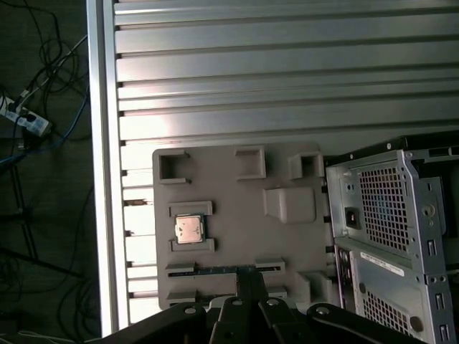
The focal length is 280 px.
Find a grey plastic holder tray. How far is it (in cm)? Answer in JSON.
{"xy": [257, 196], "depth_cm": 36.9}
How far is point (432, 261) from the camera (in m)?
0.201
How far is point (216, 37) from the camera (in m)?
0.386
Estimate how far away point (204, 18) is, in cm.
38.7
